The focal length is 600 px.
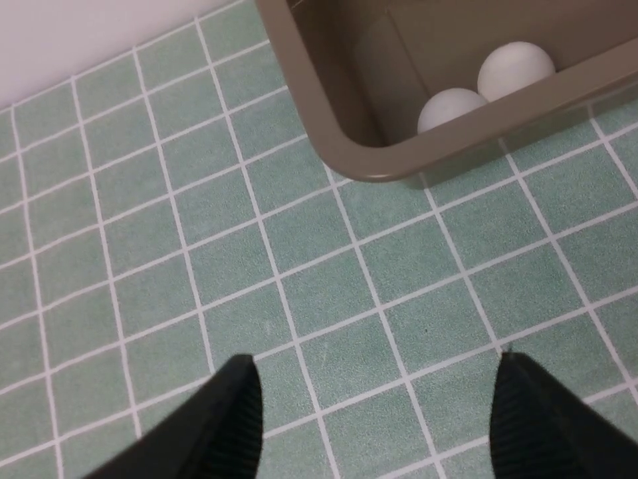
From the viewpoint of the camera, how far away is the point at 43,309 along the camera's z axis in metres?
0.369

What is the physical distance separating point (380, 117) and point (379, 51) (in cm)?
4.6

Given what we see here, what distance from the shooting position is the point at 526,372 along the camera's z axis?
0.101m

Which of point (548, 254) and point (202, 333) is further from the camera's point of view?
point (202, 333)

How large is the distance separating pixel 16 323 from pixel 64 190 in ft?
0.285

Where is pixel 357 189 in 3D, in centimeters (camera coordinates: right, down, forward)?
(2.2, -2.8, 33.7)

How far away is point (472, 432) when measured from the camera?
276mm

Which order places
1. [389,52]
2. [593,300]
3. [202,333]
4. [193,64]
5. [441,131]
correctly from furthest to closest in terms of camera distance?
[193,64] → [389,52] → [202,333] → [593,300] → [441,131]

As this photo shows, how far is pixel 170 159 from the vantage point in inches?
15.05

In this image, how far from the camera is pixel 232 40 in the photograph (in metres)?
0.404

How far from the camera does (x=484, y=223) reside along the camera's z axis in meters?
0.309

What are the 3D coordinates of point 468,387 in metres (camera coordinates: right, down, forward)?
(0.072, 0.071, 0.283)

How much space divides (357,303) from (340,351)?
2.7 cm

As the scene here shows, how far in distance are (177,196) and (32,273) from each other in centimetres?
10.0

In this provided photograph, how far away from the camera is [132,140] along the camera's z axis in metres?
0.397

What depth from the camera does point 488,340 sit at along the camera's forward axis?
0.288m

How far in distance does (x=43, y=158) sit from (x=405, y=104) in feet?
0.793

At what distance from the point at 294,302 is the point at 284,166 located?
0.275 feet

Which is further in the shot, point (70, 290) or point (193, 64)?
point (193, 64)

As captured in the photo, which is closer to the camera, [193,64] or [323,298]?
[323,298]

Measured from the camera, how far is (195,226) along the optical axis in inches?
14.16

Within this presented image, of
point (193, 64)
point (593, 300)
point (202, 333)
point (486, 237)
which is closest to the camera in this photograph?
point (593, 300)

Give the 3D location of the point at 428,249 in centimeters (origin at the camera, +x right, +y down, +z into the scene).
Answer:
(5.8, 0.5, 31.3)
